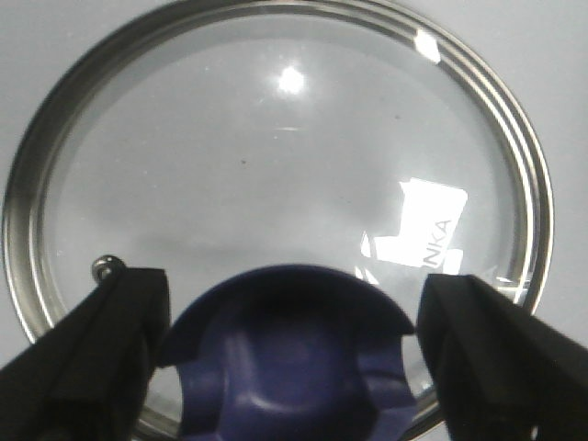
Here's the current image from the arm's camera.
Need the closer of the surface at (x=19, y=165) and the surface at (x=129, y=423) to the camera.
The surface at (x=129, y=423)

With the surface at (x=243, y=417) as zero, what's the depth of the surface at (x=475, y=114)?
Roughly 3.9 centimeters

How big is the depth gap between the surface at (x=273, y=165) and the surface at (x=265, y=380)?
Roughly 4.0 centimeters

What depth does the camera see the surface at (x=477, y=111) at?
Roughly 14.0 centimeters

how far the surface at (x=243, y=417) from the surface at (x=19, y=165)
Roughly 9.7 centimeters

How far do you reckon the surface at (x=129, y=423) is from the surface at (x=265, y=380)?
Roughly 3.1 centimeters

